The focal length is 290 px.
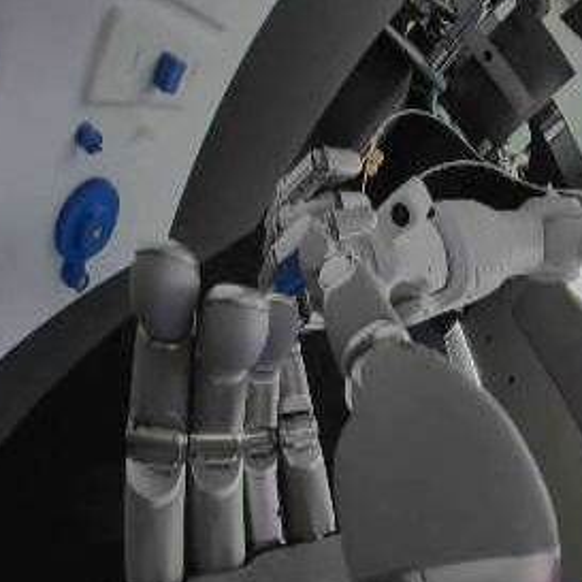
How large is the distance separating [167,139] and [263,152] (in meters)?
0.292

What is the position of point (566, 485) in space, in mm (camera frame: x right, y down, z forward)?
(1650, 846, 1025)

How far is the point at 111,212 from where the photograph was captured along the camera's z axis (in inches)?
8.68

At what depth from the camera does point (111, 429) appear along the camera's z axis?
0.636 meters

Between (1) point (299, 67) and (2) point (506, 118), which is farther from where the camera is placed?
(2) point (506, 118)

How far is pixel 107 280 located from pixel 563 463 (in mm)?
2203

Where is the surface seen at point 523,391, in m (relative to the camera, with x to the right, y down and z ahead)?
(1.787, 0.538, 1.687)

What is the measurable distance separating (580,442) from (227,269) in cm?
218.0

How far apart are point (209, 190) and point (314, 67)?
242mm

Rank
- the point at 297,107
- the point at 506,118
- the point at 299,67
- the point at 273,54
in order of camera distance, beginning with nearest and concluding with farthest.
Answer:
the point at 273,54 → the point at 299,67 → the point at 297,107 → the point at 506,118

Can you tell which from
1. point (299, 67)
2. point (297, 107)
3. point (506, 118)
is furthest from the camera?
point (506, 118)

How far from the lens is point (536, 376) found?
1.616 m

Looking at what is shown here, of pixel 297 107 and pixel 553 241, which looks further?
pixel 297 107

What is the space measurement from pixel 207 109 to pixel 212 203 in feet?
0.596

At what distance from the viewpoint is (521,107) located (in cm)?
90.4

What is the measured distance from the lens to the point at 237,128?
0.389 metres

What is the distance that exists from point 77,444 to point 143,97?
69.1cm

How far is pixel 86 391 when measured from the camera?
653 millimetres

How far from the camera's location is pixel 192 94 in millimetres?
256

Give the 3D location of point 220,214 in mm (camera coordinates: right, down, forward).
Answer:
(-129, -115, 529)

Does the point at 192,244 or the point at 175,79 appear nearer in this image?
the point at 175,79

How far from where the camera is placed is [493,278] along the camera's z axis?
0.968ft

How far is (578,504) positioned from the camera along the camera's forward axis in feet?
2.909
